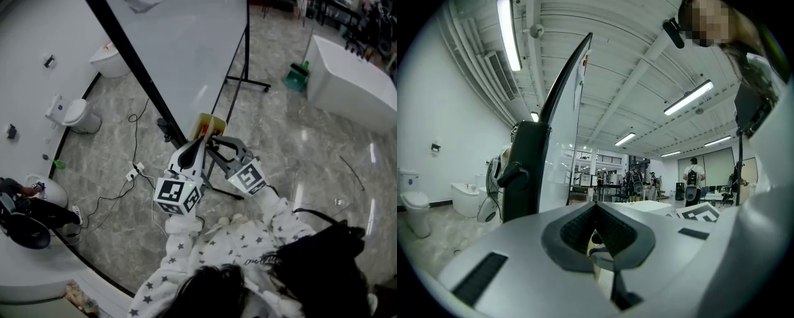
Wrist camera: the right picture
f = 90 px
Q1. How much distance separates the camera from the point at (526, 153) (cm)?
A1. 13.0

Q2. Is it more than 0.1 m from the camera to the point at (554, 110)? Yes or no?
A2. yes

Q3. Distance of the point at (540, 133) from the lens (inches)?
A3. 5.3

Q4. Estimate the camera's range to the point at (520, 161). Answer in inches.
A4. 5.0

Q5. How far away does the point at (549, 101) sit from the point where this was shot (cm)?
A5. 13.9

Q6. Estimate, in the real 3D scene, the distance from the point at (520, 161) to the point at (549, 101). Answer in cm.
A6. 11.3

